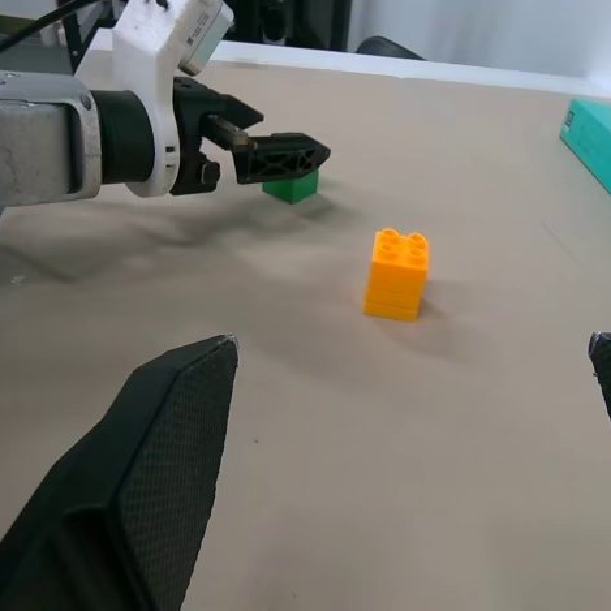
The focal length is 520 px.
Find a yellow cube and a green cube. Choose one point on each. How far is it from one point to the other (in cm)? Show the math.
Yellow cube: at (396, 275), depth ≈ 27.7 cm
Green cube: at (291, 185), depth ≈ 36.7 cm
Offset in the image plane ≈ 9.7 cm
Depth offset = 36.7 - 27.7 = 9.0 cm
Straight-line distance = √(offset in the image plane² + depth offset²) = √(9.7² + 9.0²) = 13.2 cm
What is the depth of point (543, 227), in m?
0.420
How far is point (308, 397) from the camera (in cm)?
24.0
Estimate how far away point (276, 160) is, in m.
0.323
